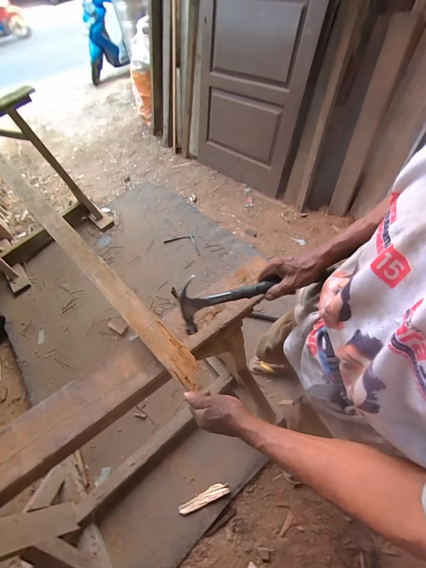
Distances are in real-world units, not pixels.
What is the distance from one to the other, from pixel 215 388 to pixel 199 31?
1975 millimetres

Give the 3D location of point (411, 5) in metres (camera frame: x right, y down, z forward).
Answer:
(0.782, -1.096, 0.970)

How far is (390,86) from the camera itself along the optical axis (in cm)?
106.9

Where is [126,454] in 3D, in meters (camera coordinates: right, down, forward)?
(-0.380, 0.747, 1.077)

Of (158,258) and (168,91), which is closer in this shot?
(158,258)

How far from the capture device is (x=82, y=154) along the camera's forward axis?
231.9 cm

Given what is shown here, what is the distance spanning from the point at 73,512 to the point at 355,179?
200.6 centimetres

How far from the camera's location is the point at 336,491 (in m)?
0.299

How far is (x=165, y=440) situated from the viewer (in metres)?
1.029

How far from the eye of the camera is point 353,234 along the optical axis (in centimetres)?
43.3

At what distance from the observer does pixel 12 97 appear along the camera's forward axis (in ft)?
3.910

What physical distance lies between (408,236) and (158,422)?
1217 mm

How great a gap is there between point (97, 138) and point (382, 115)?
7.470 feet

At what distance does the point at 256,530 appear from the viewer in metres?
0.931

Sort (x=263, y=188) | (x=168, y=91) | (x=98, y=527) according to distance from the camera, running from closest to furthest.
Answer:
1. (x=98, y=527)
2. (x=263, y=188)
3. (x=168, y=91)

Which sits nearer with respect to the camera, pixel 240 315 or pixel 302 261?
pixel 302 261

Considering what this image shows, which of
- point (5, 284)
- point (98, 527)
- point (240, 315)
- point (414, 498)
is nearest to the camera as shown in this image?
point (414, 498)

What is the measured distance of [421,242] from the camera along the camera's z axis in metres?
0.195

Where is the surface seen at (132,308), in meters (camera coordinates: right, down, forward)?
(-0.185, 0.056, 0.563)

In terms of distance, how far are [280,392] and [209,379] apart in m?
0.349

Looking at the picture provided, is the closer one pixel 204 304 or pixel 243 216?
pixel 204 304

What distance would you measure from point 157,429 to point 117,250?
1.134 meters

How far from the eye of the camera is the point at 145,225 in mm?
1809
